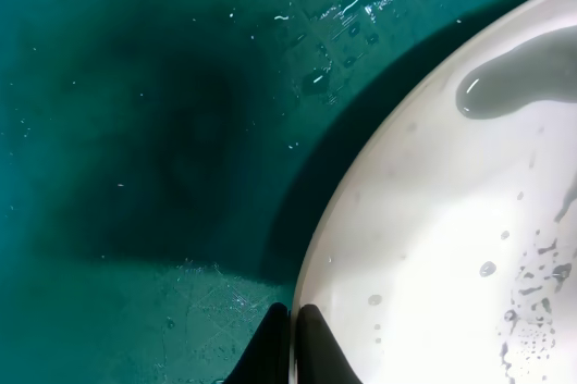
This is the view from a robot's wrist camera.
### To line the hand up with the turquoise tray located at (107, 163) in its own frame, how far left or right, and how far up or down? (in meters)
0.047m to the left; 0.040m up.

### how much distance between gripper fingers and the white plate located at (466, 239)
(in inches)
Approx. 2.3in.

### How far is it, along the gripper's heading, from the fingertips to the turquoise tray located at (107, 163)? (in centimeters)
Approx. 1.4cm.

